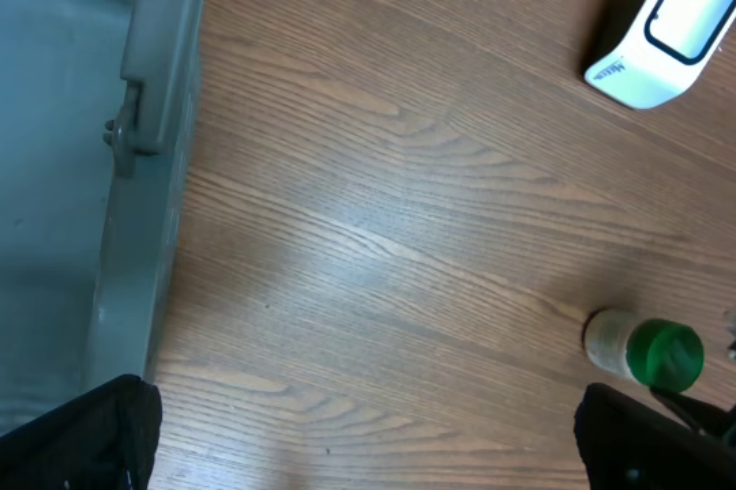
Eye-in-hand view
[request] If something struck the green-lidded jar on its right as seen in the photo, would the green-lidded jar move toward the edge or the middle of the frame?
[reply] The middle
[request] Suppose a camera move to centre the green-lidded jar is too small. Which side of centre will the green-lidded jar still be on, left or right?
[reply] Right
